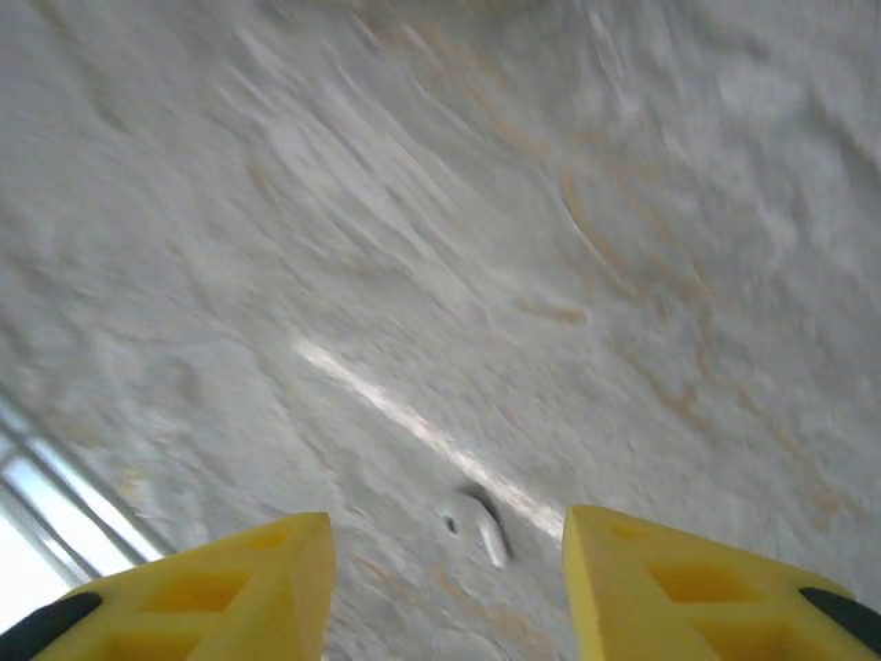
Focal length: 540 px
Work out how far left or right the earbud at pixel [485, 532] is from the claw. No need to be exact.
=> 15 millimetres right.
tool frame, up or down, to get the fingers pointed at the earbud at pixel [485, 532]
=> Down.
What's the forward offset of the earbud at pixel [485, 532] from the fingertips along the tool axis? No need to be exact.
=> 81 millimetres.
